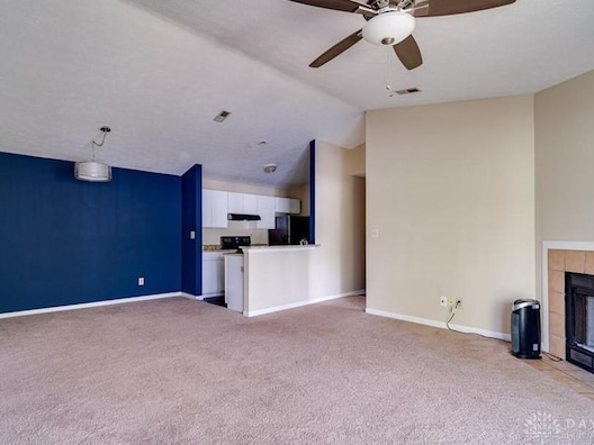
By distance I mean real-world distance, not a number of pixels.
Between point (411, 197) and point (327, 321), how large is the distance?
193 centimetres

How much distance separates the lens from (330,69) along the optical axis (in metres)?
3.41

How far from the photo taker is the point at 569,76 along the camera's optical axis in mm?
3112

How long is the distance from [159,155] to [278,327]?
3275mm

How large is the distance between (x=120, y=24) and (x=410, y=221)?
3.69 m

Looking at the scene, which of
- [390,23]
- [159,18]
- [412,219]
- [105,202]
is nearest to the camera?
[390,23]

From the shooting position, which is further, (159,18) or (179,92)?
(179,92)

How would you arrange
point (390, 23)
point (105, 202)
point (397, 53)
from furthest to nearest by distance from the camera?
1. point (105, 202)
2. point (397, 53)
3. point (390, 23)

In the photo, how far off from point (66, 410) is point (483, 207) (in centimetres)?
418

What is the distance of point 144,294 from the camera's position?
5.89 metres

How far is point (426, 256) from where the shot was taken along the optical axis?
4.26 metres

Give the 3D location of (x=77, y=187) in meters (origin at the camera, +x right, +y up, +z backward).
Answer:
(-3.32, 0.54, -5.24)

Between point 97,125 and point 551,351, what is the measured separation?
5594 millimetres

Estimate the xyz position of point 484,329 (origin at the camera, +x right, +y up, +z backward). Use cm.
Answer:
(210, -120, -383)

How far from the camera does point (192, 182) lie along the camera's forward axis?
19.6ft

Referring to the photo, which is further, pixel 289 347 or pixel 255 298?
pixel 255 298

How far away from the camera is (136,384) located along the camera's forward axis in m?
2.63

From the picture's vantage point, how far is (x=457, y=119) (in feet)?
13.3

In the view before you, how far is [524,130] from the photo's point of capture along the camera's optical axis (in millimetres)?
3588

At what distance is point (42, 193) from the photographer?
4.95 meters

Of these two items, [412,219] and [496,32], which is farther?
[412,219]

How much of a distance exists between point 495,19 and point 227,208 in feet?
16.7

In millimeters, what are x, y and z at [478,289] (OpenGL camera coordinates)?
(2064, -760, -3879)
